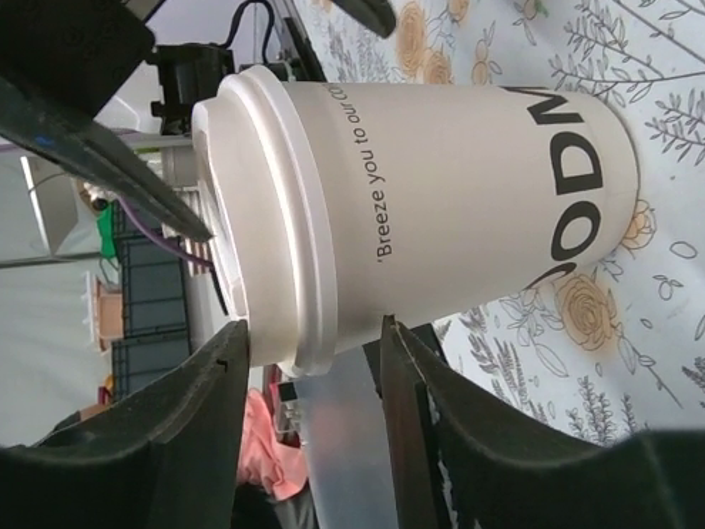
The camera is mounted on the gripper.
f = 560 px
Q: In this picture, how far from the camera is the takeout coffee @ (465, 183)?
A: 14.9 cm
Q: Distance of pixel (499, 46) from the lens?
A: 23.5 cm
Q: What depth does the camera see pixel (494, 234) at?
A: 15.4 cm
